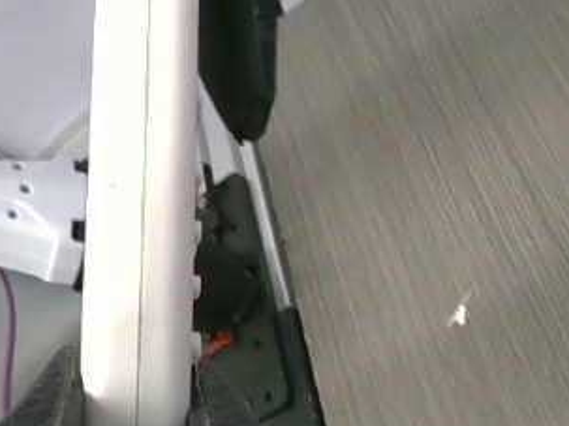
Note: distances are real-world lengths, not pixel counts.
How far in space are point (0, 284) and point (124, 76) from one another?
0.722m

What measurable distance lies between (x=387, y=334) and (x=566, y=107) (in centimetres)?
15.9

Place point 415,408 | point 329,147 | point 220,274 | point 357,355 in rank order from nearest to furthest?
point 415,408 → point 357,355 → point 220,274 → point 329,147

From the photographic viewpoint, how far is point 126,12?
11.9 cm

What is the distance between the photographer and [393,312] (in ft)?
1.606

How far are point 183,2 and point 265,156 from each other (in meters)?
0.497

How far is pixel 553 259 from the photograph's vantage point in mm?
444

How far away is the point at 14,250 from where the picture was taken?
0.451 metres

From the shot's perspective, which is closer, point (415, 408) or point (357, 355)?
point (415, 408)

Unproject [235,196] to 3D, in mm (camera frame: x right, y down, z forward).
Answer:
(-38, -12, 605)

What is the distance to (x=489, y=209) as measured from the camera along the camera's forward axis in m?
0.480

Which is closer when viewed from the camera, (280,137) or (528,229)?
(528,229)

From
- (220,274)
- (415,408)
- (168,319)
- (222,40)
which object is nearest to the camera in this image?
(168,319)

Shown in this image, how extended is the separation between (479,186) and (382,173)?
0.233 feet

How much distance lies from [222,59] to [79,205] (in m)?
0.309

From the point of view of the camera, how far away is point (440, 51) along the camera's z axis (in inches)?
21.74

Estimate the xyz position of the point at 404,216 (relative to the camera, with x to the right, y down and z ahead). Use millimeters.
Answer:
(71, 3, 514)

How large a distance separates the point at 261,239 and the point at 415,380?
16.7cm

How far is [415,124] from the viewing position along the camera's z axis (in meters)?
0.539

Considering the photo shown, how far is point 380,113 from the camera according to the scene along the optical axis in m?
0.563

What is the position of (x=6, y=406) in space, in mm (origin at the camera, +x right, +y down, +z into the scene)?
(-252, 175, 700)

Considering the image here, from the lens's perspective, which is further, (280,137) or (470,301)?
(280,137)

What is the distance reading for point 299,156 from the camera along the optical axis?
0.594 meters
